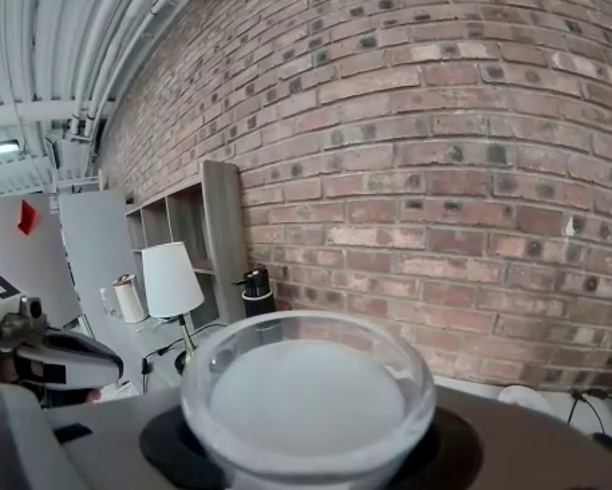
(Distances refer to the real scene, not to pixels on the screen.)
### How far off is the spot at pixel <368, 173> from the spot at pixel <355, 165>?
Around 37 mm.

### how far is it the spot at pixel <263, 181> to the spot at pixel <455, 364>
Around 719 mm.

### What's the z-distance of the spot at pixel <455, 364> from the camera?
Around 373 mm.

### Estimate depth: the spot at pixel <355, 165>.
Around 448 mm.

### What's the as-the-crow-flies distance from the spot at pixel <425, 303> to the spot at pixel <460, 209>?
Around 214 mm.

### Quick one: depth of the spot at pixel <263, 181>?
Around 594 mm.

### How far away does the spot at pixel <268, 185> sit from the point where this was shot?
Around 588 mm.

